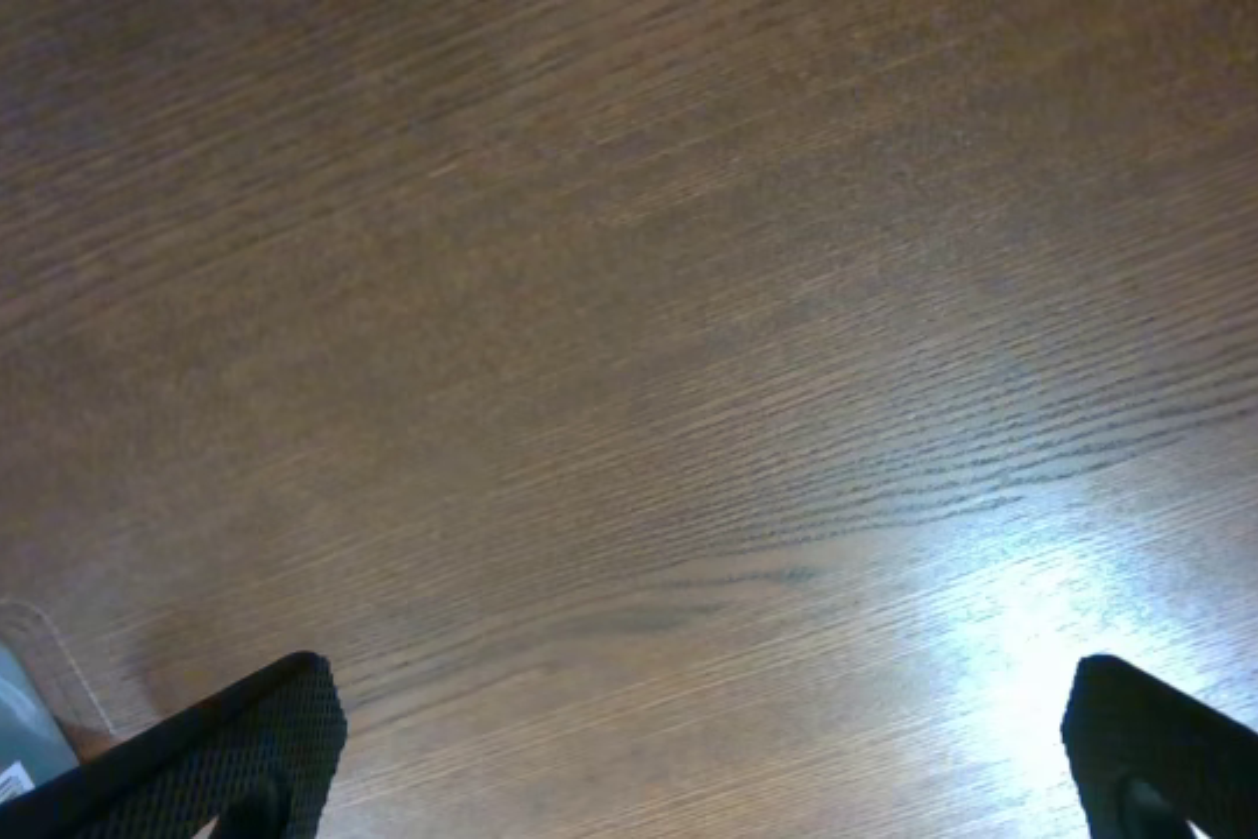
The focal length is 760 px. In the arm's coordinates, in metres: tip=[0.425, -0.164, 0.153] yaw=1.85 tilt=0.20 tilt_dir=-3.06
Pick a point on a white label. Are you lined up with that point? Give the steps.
White label: pixel (15, 772)
Going straight down, the gripper lands at: (682, 410)
Offset right in the picture ≈ -0.240 m
Offset up in the picture ≈ -0.132 m
Picture right, in the arm's axes = (cos(yaw), sin(yaw)) = (cos(1.85), sin(1.85)) = (-0.276, 0.961)
Picture up, in the arm's axes = (-sin(yaw), cos(yaw)) = (-0.961, -0.276)
Move = offset right × picture right + offset up × picture up = -0.240 × (-0.276, 0.961) + (-0.132) × (-0.961, -0.276) = (0.193, -0.194) m
New position = tip + move = (0.425, -0.164) + (0.193, -0.194) = (0.618, -0.358) m
Distance to move = √(0.193² + (-0.194)²) = 0.274 m
Lined up (within 0.02 m)? 0.274 ≥ 0.02, so no
